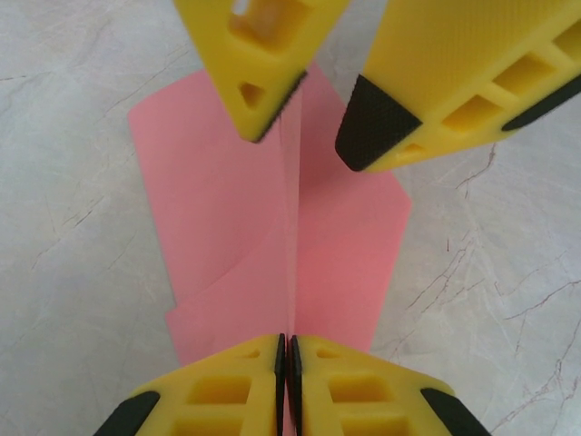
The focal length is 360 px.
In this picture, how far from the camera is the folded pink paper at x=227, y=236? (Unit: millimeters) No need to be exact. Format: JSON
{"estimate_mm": 142}
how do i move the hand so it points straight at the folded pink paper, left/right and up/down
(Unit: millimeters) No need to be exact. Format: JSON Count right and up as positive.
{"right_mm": -24, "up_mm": 4}
